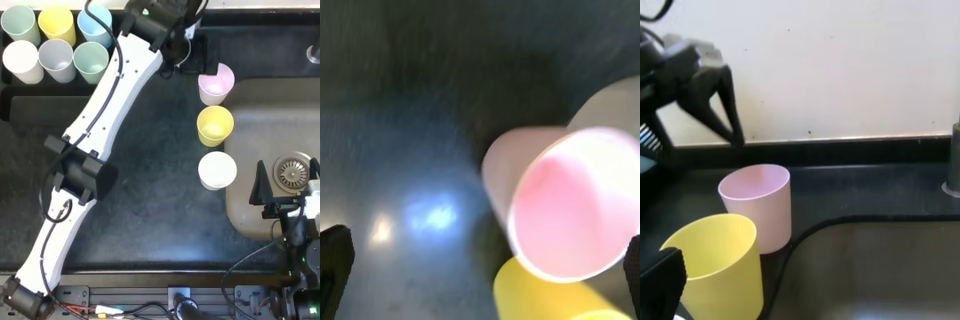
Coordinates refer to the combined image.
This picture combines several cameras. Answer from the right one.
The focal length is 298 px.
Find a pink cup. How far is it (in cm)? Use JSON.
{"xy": [757, 204], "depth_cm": 31.5}
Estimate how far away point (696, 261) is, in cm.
27.1
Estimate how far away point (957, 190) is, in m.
0.424
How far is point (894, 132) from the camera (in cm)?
54.5
